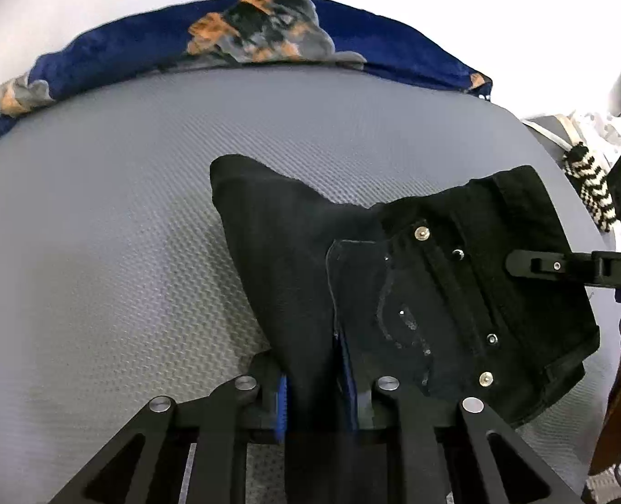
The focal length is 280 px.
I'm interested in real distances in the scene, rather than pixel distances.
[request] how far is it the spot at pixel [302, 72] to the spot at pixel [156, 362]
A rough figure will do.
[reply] 0.43 metres.
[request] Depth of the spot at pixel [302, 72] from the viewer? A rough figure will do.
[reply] 0.38 metres.
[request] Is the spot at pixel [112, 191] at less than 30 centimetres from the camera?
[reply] Yes.
